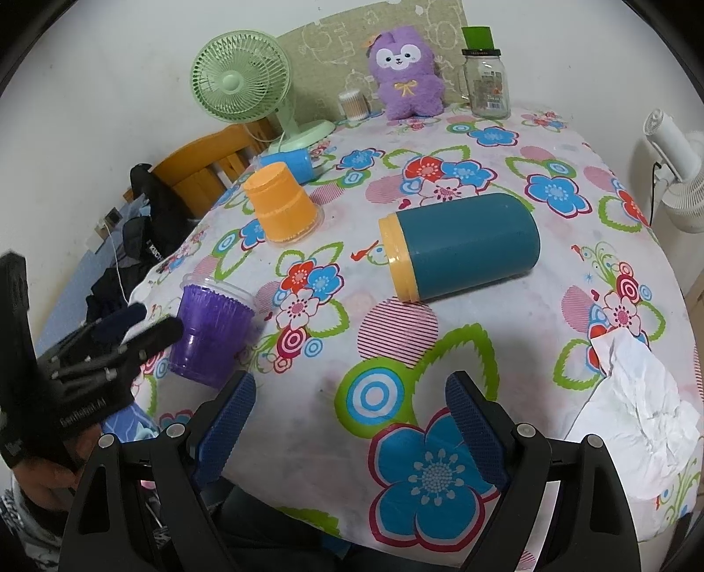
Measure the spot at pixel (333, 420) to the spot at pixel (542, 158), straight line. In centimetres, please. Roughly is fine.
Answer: 38 cm.
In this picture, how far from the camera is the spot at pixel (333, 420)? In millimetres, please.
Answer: 164 mm.
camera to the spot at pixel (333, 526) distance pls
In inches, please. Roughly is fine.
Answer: 5 in.
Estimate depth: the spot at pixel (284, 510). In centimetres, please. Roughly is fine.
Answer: 13 cm.
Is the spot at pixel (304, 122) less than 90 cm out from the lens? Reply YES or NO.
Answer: YES.
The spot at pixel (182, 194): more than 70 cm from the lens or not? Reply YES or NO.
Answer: YES.
